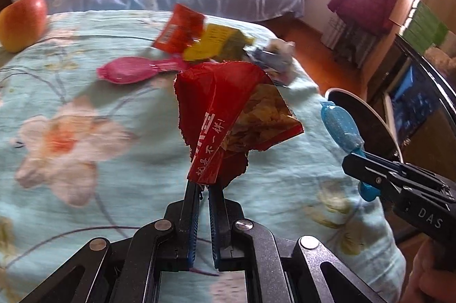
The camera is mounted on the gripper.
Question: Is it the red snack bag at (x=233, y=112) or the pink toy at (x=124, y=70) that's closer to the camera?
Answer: red snack bag

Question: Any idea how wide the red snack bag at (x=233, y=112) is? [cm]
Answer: 4.8

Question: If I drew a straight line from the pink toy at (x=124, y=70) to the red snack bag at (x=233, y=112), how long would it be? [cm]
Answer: 14.4

